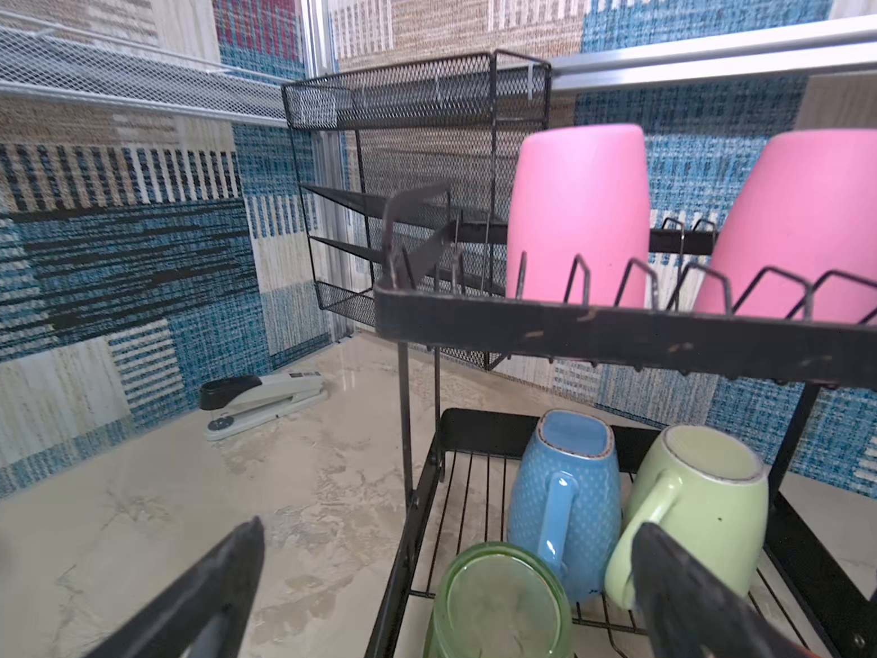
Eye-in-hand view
[request] If I poke the left side of the blue mug seen at [564, 497], as seen in the image, does it move closer to the pale-green mug seen at [699, 490]?
A. no
B. yes
[reply] B
[request] After turning the printed photo 360 degrees, which side of the blue mug seen at [564, 497] is the pale-green mug seen at [699, 490] on, right or left?
A. right
B. left
[reply] A
